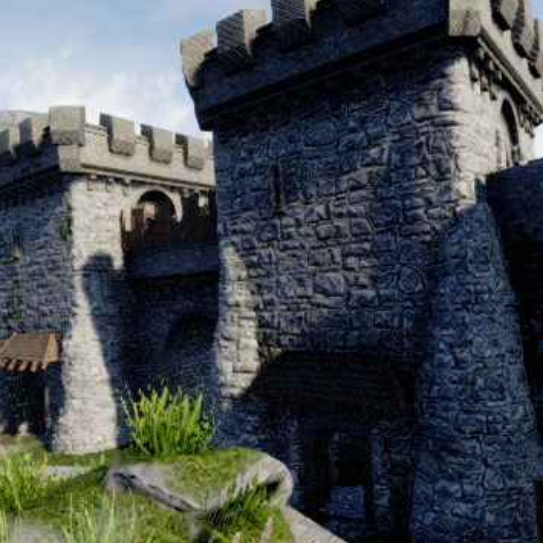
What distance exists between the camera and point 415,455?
14.1 metres

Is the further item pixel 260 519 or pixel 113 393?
pixel 113 393

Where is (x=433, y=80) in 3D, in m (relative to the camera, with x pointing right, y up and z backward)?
(4.62, 5.43, -13.46)

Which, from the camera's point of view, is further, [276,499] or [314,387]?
[314,387]

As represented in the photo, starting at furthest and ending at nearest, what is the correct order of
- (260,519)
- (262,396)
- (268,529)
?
(262,396) > (260,519) > (268,529)

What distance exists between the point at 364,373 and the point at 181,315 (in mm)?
13047

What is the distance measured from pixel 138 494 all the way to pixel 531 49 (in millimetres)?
20102

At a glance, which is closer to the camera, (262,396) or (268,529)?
(268,529)

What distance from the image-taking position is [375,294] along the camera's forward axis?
14794mm

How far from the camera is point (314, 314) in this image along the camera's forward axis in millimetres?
16295

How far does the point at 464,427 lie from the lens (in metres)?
12.3

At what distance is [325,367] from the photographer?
51.0 ft

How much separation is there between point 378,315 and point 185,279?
12.6 m

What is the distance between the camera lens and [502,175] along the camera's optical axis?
13664 millimetres

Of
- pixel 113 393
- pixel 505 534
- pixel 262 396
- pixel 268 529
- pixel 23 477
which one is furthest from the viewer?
pixel 113 393

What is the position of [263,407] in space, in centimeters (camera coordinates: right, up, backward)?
(-22, -486, -1766)

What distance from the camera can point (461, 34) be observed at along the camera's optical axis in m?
12.6

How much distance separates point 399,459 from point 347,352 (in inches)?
138

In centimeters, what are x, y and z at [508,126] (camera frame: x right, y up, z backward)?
(904, 554, -1780)

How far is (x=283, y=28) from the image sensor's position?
51.4ft

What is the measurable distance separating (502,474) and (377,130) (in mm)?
10168

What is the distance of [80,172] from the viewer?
25.7 metres

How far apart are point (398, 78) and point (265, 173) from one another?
5.67 m
